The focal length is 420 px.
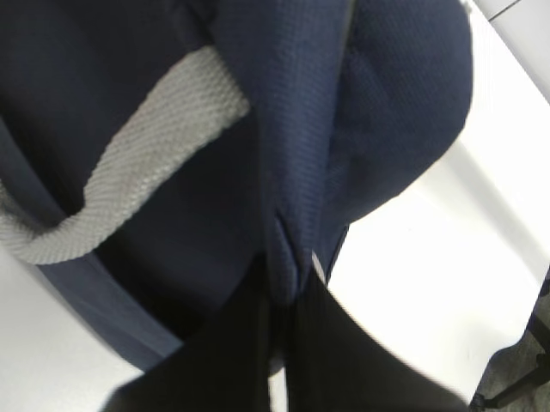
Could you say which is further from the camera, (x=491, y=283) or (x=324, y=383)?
(x=491, y=283)

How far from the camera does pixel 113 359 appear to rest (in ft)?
0.697

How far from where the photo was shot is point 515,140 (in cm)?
52.1

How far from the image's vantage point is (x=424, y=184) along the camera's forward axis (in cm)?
40.3

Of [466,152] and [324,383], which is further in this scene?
[466,152]

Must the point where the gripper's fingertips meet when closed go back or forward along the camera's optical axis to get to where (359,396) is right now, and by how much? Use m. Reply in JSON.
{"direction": "back", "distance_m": 0.064}

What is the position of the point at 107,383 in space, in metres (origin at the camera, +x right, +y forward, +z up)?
(-0.081, 0.208, -0.093)

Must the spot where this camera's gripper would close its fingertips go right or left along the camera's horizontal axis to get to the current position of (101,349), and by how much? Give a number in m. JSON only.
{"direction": "left", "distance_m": 0.088}

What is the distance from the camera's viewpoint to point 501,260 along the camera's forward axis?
0.427 metres

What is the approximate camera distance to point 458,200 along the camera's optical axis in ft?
1.386

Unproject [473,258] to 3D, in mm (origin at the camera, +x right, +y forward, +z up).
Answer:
(190, 406, -64)

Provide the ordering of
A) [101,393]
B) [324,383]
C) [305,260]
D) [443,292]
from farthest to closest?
[443,292], [101,393], [305,260], [324,383]

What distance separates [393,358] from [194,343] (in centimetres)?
3.4

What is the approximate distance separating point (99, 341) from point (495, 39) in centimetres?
61.8

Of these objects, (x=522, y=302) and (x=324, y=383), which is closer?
(x=324, y=383)

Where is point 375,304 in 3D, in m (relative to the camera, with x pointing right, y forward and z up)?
(0.077, 0.323, -0.086)

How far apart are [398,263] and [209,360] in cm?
30.7

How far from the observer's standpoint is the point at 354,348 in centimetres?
7.3

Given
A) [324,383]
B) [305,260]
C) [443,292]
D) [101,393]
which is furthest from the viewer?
[443,292]

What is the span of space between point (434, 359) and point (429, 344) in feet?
0.038

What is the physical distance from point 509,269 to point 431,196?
116mm

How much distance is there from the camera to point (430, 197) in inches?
15.81

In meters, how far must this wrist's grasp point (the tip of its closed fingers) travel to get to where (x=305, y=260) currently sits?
0.028

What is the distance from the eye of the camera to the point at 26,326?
0.645 feet

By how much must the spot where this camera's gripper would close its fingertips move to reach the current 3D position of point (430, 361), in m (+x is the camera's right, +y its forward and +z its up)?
(0.122, 0.218, -0.104)

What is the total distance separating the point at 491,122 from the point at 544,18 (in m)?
0.190

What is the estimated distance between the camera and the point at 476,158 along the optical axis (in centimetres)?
46.3
